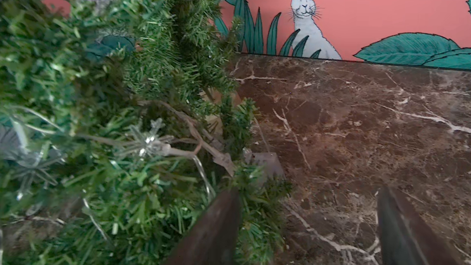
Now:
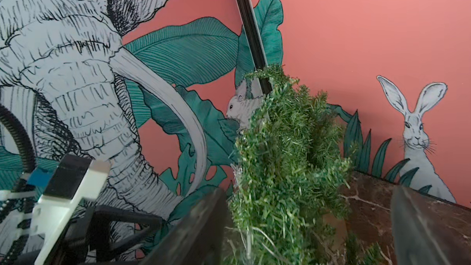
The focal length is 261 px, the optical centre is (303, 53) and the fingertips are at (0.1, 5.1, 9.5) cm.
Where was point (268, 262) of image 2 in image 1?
[71, 148]
